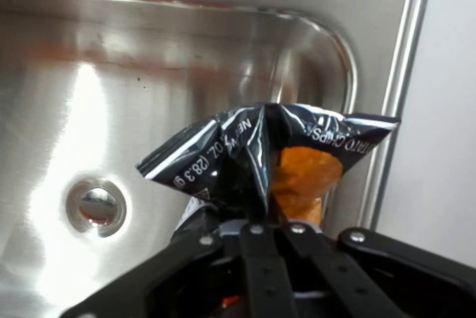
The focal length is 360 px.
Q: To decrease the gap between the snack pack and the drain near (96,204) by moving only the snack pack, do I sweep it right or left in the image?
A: left
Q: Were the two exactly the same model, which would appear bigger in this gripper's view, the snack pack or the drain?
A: the snack pack
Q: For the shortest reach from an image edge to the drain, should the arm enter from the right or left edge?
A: left
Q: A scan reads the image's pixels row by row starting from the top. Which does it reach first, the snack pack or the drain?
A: the snack pack
